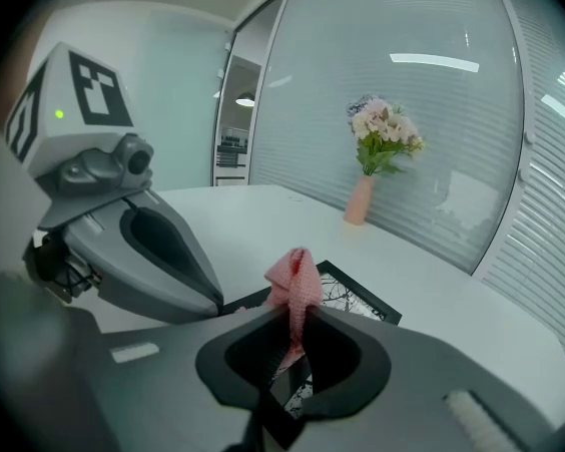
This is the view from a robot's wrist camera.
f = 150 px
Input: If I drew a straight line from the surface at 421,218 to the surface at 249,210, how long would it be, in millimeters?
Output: 439 mm
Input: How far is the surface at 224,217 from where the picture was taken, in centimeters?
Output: 30.1 cm
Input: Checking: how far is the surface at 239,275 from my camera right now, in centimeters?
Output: 17.3 cm
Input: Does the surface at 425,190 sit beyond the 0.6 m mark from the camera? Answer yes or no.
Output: no
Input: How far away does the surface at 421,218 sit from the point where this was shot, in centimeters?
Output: 30.3 cm
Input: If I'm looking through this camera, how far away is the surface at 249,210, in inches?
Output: 13.9 in
